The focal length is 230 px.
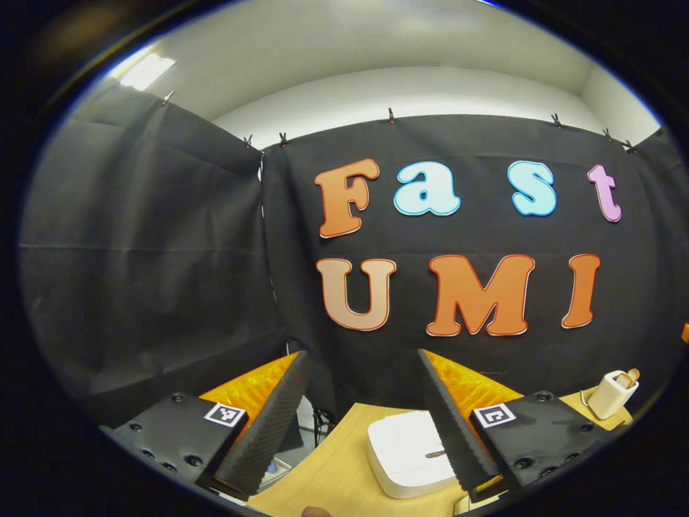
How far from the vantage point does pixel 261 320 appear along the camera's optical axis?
0.881 m

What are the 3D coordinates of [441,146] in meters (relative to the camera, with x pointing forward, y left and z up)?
(0.693, -0.346, 0.470)

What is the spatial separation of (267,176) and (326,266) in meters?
0.619

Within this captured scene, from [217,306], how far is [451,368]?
0.776m

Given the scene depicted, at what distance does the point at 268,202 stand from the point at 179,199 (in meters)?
0.483

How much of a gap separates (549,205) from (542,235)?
0.121m

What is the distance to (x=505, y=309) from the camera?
0.589 metres

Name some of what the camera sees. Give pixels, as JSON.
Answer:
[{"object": "white chopstick holder", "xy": [609, 395]}, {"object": "white rice cooker", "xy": [410, 452]}, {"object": "wooden table", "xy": [338, 467]}]

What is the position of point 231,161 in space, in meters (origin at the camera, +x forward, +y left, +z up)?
(0.862, 0.516, 0.491)

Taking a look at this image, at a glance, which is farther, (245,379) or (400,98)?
(400,98)

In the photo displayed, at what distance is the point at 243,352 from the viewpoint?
0.728 metres

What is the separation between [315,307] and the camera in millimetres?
973

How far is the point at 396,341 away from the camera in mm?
769

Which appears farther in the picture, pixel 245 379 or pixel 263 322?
pixel 263 322

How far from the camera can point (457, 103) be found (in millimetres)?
663

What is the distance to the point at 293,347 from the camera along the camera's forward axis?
980mm

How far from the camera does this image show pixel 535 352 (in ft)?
1.747

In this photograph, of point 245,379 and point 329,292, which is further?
point 329,292
